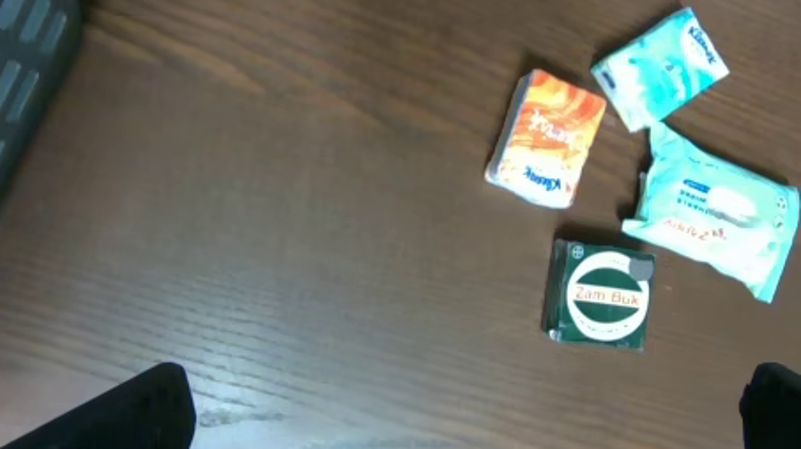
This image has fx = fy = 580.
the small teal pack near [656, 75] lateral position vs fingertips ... right 124 mm
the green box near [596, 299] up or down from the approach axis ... down
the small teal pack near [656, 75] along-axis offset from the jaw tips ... 293 mm
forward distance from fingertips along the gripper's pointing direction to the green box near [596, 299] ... 223 mm
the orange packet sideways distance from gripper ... right 56 mm
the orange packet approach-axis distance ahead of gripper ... 266 mm
